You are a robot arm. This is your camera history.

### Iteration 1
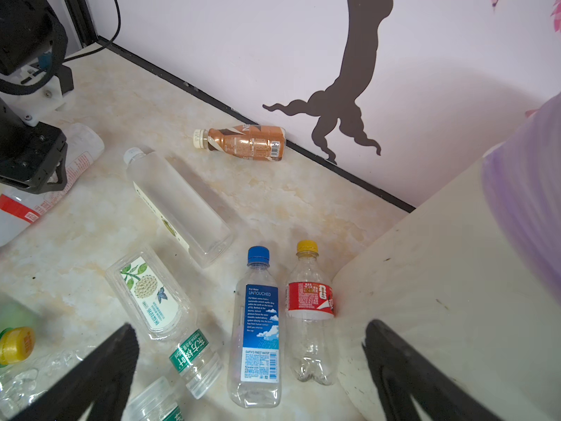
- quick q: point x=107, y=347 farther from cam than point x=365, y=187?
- no
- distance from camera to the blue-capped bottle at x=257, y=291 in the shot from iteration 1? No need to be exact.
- approx. 29 centimetres
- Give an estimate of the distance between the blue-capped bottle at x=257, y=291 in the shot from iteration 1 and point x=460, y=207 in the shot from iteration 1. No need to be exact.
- approx. 21 centimetres

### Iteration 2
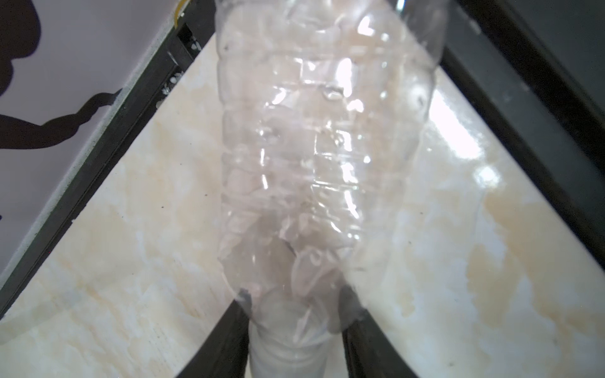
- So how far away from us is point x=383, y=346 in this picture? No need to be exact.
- approx. 6 centimetres
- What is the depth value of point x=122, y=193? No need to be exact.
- approx. 13 centimetres

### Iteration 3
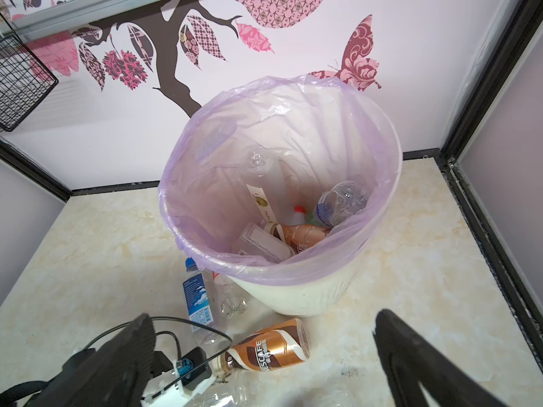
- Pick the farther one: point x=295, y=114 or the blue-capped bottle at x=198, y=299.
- the blue-capped bottle at x=198, y=299
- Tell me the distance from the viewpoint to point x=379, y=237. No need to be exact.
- approx. 48 centimetres

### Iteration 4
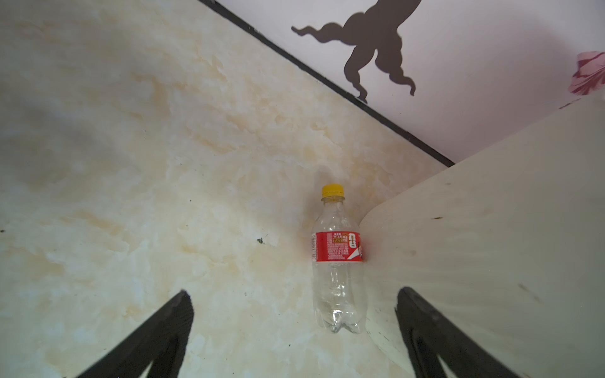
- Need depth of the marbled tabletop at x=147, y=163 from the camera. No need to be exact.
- approx. 27 centimetres
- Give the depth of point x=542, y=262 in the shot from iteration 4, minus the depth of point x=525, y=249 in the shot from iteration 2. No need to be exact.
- 3 centimetres
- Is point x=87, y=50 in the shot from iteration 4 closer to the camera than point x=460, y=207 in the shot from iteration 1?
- no
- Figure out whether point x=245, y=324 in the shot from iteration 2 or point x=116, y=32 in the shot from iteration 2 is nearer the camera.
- point x=245, y=324 in the shot from iteration 2
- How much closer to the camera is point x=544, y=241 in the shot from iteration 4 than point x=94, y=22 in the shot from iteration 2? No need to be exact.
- 3 centimetres
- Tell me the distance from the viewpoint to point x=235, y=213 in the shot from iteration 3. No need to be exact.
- approx. 43 centimetres
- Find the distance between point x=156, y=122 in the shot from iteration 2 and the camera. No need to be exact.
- approx. 12 centimetres
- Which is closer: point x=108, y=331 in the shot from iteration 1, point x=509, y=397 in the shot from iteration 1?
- point x=509, y=397 in the shot from iteration 1
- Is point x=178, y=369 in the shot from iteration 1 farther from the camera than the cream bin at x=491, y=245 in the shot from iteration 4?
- yes
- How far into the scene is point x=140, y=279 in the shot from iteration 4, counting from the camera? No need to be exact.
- approx. 23 centimetres
